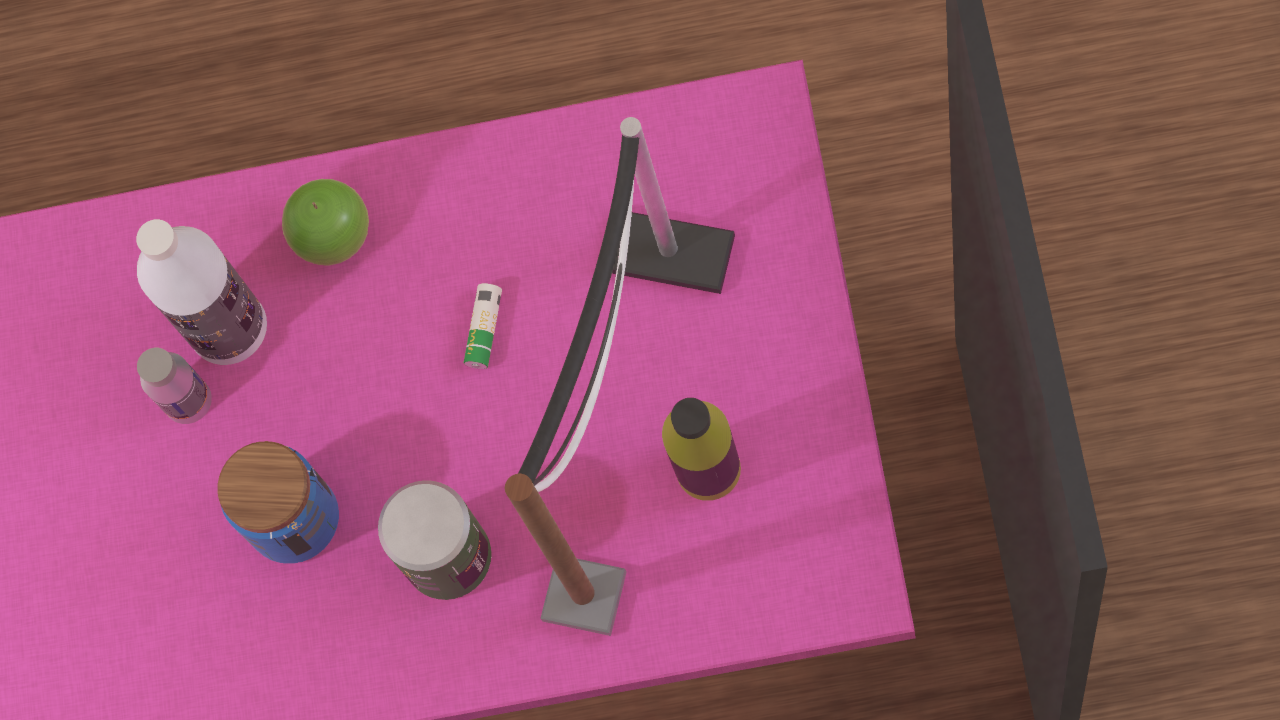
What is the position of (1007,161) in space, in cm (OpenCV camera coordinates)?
(29.1, -15.7, 217.2)

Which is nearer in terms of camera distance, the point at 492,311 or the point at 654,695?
the point at 492,311

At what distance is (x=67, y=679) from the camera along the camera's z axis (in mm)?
2282

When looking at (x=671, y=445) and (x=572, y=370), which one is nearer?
(x=572, y=370)

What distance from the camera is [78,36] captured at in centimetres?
346.3

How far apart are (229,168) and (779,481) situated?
1324 millimetres

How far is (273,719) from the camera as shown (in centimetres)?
225.0

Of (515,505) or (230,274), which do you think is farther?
(230,274)

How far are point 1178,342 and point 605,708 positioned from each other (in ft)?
2.57

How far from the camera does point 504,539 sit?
7.463 ft

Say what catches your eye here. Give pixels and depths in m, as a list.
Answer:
- bottle (199, 292): 2.203 m
- can (434, 540): 2.166 m

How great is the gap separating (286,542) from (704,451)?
353mm

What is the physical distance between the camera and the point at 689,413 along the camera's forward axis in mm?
2129

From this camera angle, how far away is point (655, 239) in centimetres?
232.5

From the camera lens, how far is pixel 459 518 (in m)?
2.17

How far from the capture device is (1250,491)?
3.11 m

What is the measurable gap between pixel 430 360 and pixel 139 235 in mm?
294

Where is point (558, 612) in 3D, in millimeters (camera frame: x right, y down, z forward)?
(-66, 206, 2234)
